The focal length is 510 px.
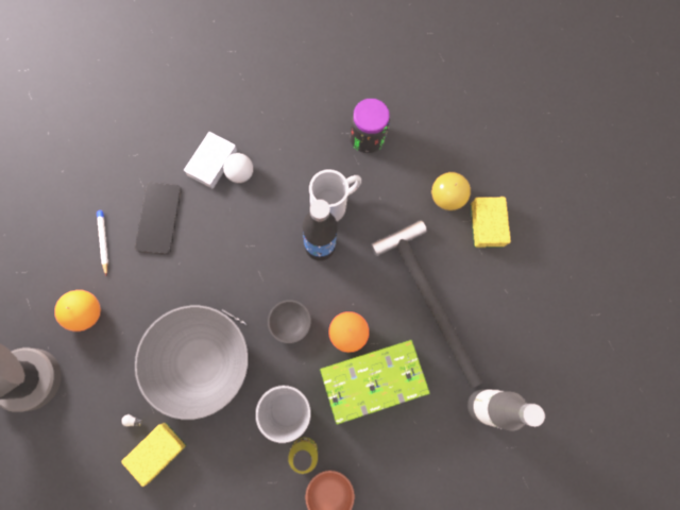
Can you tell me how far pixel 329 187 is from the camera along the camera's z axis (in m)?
1.014

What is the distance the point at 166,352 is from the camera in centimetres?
94.0

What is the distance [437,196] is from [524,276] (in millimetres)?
237

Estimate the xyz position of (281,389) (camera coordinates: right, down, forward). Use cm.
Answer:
(-9.9, 22.5, 85.7)

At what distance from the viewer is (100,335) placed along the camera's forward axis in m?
0.957

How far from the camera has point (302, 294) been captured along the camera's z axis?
38.91 inches

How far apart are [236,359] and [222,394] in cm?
6.5

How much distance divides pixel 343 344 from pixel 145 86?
68.2 centimetres

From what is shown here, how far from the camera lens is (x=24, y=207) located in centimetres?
100.8

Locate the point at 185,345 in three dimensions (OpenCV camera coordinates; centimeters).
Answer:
(-28.8, 16.9, 95.4)

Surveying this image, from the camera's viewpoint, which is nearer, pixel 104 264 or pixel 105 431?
pixel 105 431

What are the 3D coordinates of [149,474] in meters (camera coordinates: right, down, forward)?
(-0.325, 0.373, 0.872)

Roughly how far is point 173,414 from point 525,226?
0.754 meters

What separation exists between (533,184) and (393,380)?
50.5 centimetres

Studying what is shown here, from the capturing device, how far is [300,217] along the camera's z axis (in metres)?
1.024

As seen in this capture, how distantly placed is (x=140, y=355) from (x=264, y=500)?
13.19 inches

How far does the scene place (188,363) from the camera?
3.106 feet

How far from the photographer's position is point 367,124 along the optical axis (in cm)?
96.6

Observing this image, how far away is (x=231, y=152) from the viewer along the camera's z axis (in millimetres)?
1026
